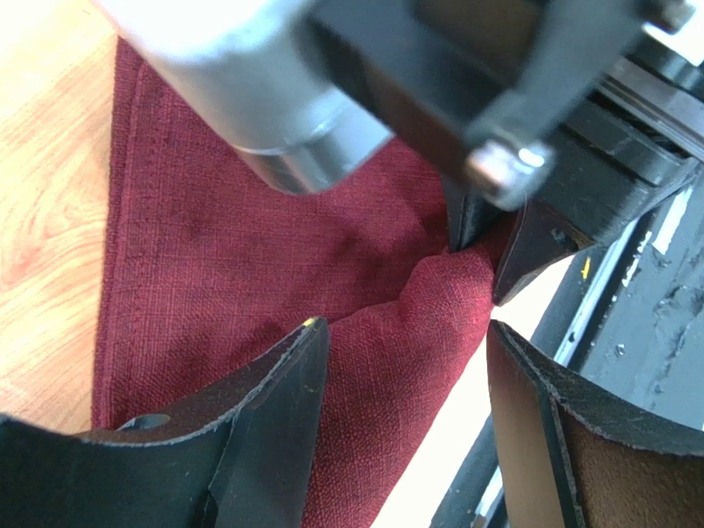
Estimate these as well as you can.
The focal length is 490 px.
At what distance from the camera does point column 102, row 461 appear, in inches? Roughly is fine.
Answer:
2 inches.
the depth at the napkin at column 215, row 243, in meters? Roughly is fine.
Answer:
0.16 meters.
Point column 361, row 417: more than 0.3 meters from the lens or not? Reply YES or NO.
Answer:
NO.
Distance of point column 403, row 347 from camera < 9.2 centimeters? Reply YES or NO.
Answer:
NO.
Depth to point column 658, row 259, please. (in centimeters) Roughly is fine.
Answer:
27 centimeters.
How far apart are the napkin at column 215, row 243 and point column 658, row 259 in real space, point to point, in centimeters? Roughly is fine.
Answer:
25 centimeters.
